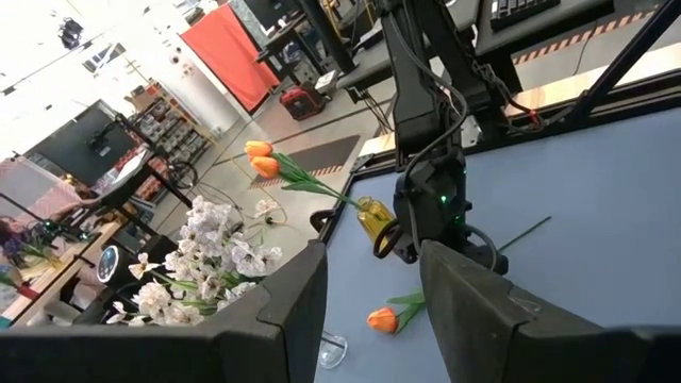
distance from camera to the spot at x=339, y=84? 1.123m.
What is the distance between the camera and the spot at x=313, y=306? 0.081m.
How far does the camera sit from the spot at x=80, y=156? 2.702m.
